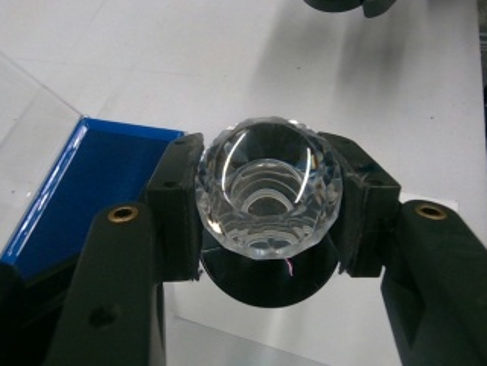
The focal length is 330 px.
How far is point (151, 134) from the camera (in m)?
0.230
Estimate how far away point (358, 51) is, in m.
0.260
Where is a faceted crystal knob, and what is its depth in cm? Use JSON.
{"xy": [270, 182], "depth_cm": 9.9}
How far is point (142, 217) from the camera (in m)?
0.076
